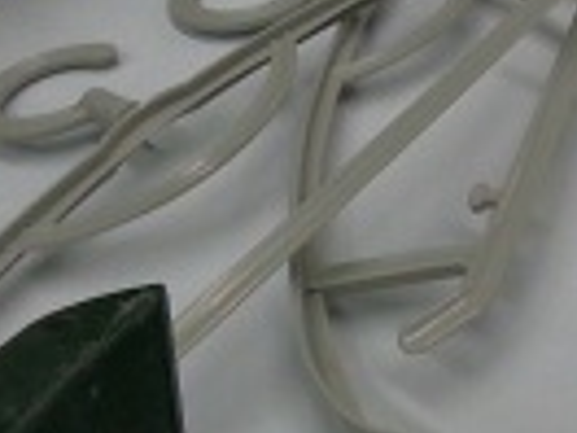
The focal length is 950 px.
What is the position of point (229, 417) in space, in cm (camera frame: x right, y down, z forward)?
(-1.5, 5.5, 26.7)

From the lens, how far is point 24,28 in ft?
1.431

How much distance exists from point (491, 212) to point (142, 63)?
17.9 centimetres

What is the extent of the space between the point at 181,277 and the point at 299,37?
0.106 m

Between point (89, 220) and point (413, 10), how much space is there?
160mm

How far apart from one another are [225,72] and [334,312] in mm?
112

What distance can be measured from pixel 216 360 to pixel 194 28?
171 millimetres

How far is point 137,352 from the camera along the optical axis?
8.7 cm

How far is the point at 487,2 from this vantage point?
386mm

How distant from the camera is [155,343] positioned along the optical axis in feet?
0.296

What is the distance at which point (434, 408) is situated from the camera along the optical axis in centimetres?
25.3

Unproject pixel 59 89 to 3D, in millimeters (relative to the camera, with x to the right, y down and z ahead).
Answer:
(-84, -48, 399)

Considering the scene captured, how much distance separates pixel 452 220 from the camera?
0.303 m

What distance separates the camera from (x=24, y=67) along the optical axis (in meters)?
0.407

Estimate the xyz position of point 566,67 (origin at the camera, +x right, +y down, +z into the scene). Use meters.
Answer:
(0.095, -0.052, 0.317)

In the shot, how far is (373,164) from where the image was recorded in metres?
0.282

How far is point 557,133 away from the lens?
0.296m
